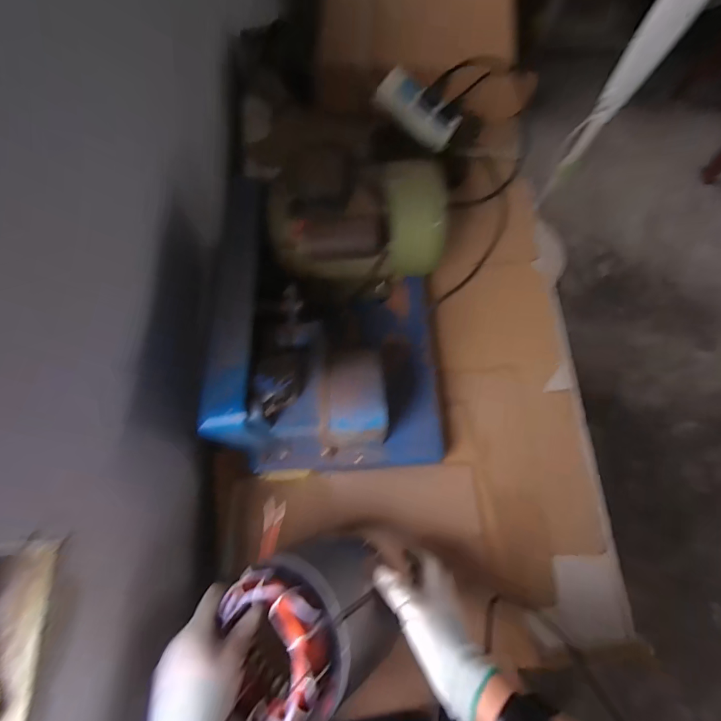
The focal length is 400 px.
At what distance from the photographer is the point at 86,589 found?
36.0cm

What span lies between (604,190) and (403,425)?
194.9 centimetres

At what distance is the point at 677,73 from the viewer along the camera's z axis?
1665mm

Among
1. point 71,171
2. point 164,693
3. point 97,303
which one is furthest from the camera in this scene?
point 164,693

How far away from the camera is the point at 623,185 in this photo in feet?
6.107

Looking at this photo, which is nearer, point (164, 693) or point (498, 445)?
point (164, 693)

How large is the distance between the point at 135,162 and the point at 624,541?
1570 mm

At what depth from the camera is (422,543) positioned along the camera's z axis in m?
0.576

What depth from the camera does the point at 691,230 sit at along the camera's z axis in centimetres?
163.0

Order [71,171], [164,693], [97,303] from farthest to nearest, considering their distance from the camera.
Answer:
[164,693] → [97,303] → [71,171]

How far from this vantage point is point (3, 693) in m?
0.287

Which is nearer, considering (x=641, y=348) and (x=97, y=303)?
(x=97, y=303)

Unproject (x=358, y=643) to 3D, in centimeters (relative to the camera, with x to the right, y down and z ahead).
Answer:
(-0.2, 28.3, 40.5)

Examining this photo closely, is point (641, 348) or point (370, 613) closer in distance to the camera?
point (370, 613)

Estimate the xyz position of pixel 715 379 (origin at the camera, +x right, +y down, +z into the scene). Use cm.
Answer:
(121.4, 6.6, 138.2)

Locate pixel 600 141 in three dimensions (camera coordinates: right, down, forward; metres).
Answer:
(1.135, -1.032, 1.913)

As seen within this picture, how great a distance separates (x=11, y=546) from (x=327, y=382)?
288 millimetres

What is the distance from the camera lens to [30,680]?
0.960 ft

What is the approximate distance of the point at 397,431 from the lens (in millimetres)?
571

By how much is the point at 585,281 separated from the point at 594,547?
1.251m

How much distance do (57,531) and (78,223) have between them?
9.31 inches

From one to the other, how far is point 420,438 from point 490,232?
15.75 inches

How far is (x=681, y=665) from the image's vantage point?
1.219m
